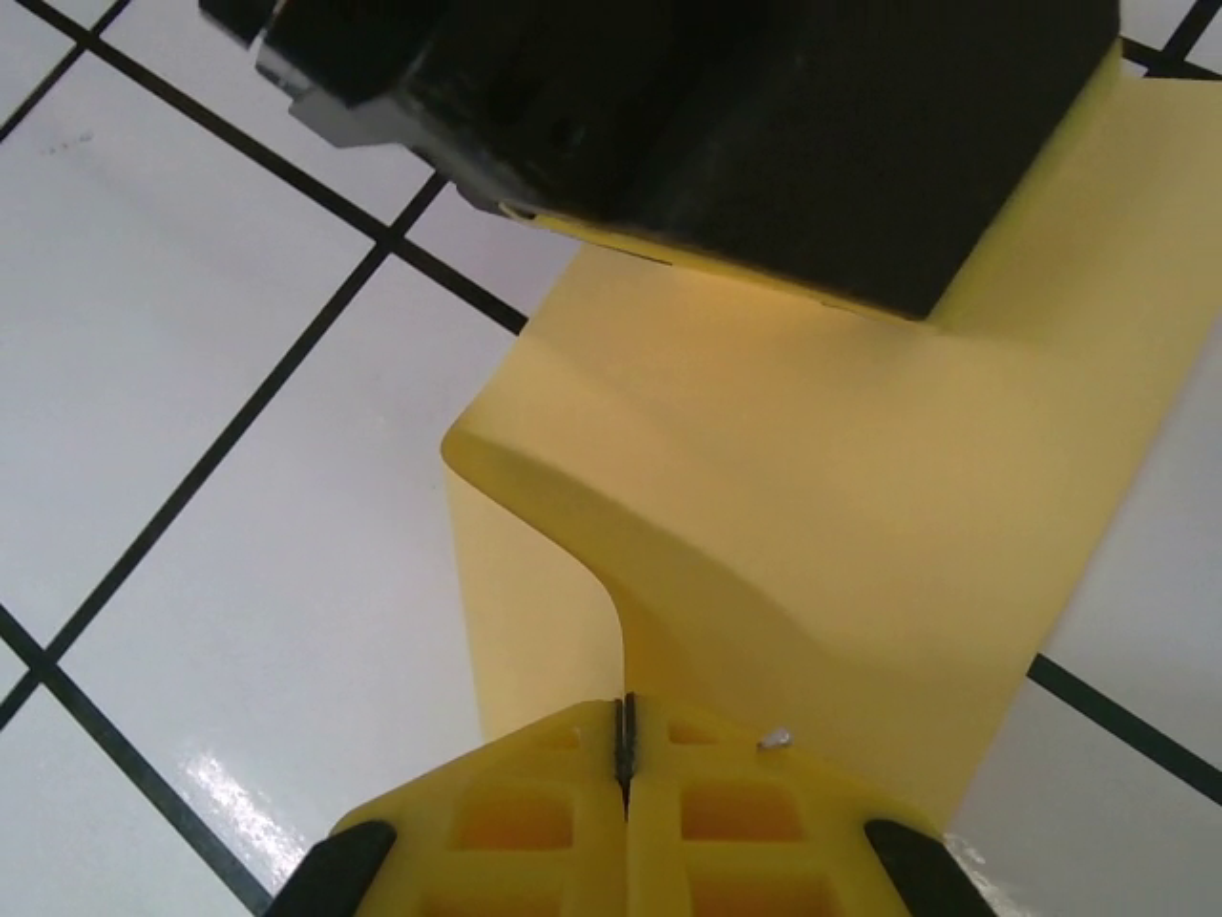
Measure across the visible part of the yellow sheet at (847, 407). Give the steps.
True size ≈ 9.5 cm
Edge pixels: (576, 264), (1097, 540)
Apparent size = √((1097 − 576)² + (540 − 264)²) = 590 px
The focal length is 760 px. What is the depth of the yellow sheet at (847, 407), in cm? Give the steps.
Depth = focal length × true size ÷ apparent size = 760 × 9.5 ÷ 590 = 12.2 cm
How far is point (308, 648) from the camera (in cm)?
12.7
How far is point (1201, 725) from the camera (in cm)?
10.3
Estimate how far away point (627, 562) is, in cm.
12.1
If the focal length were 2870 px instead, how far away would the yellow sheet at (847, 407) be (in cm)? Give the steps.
Depth = focal length × true size ÷ apparent size = 2870 × 9.5 ÷ 590 = 46.2 cm
